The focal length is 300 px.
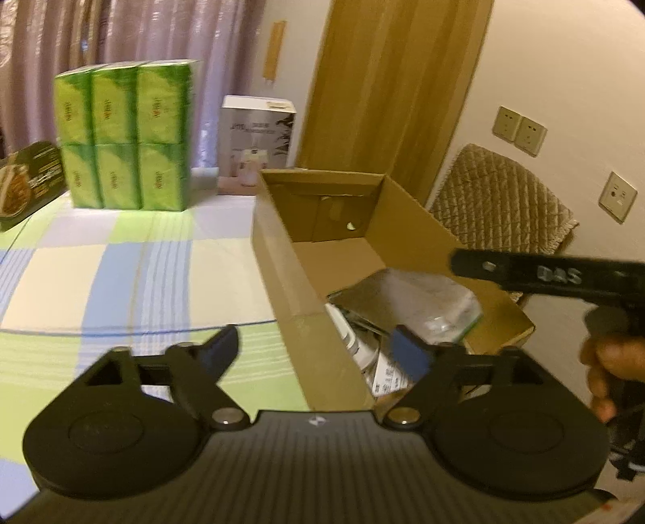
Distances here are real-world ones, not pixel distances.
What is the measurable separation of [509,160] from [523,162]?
4.5 centimetres

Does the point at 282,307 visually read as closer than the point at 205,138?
Yes

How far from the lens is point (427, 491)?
3.8 cm

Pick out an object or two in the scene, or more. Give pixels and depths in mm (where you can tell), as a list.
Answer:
- dark food box (28, 181)
- silver foil pouch (407, 302)
- open cardboard box (282, 266): 304 mm
- white product box (258, 141): 517 mm

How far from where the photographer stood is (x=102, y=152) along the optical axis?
1.277 feet

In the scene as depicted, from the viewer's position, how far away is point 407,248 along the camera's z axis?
1.450ft

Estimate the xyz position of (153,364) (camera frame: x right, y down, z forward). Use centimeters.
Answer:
(-5.2, 3.4, 8.1)

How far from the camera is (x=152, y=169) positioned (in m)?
0.435

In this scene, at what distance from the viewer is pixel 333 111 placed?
67.6 cm

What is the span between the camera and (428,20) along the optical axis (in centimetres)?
56.8

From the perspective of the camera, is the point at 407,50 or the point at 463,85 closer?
the point at 407,50

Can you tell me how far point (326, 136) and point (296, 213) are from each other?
0.355 meters

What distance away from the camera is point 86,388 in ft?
0.186

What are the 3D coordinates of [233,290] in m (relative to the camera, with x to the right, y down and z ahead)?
(-0.111, 0.044, 0.388)

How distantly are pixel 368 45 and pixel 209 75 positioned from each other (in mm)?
887

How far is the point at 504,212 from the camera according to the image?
25.87 inches

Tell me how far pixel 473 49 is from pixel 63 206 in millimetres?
1130
